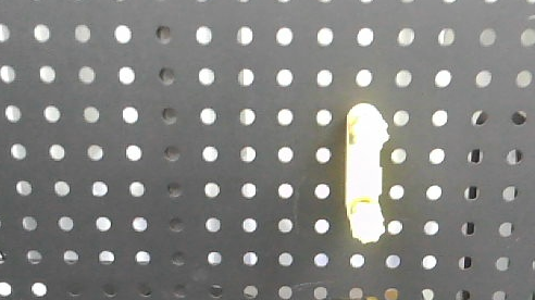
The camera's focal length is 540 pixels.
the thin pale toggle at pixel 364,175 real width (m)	0.016
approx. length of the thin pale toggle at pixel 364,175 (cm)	5.7
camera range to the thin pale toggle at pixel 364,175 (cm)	21.4
